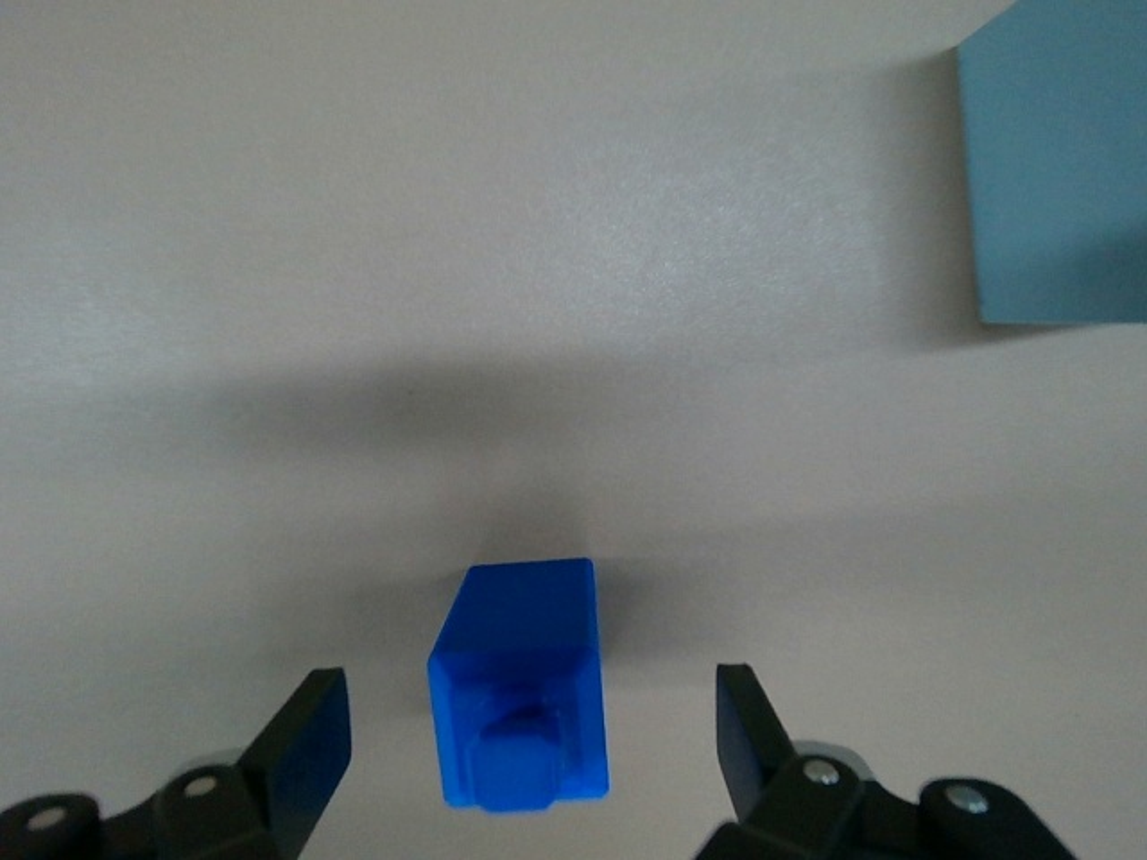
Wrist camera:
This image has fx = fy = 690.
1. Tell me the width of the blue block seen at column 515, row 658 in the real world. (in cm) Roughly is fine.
5 centimetres.
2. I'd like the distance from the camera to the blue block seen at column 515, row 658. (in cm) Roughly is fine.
18 centimetres.
